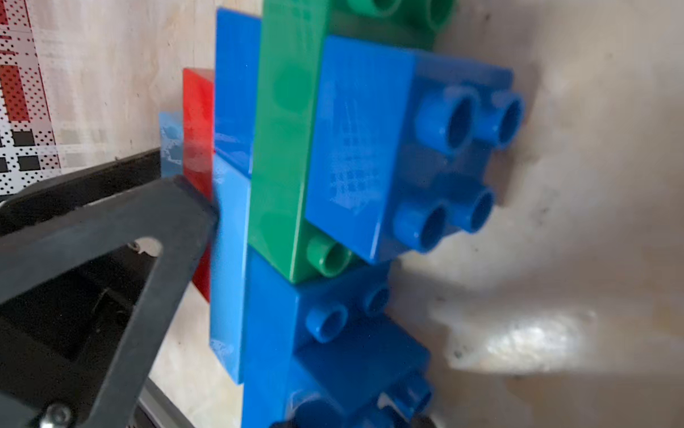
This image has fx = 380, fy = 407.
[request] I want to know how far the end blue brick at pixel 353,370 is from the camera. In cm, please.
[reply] 8.7 cm
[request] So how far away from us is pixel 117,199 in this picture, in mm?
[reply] 101 mm
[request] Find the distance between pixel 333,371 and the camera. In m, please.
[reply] 0.086 m
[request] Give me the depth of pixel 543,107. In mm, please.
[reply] 71 mm
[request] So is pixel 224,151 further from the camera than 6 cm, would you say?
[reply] Yes
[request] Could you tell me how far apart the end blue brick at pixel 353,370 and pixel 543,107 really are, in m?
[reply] 0.065 m
